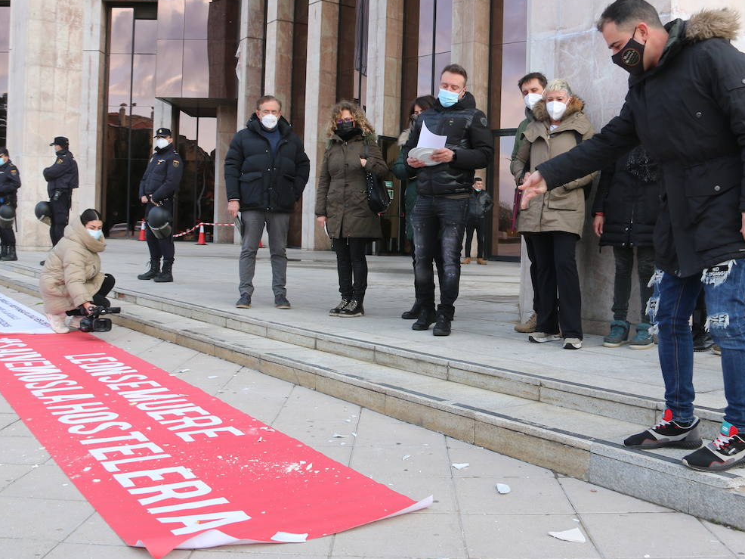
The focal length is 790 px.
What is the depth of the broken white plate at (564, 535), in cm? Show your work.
Opposite edges: (548, 535), (584, 535)
True span ≈ 12.8 cm
Apparent span = 584 − 548 = 36 px
Depth = focal length × true span / apparent span = 790 × 12.8 / 36 = 280.9 cm
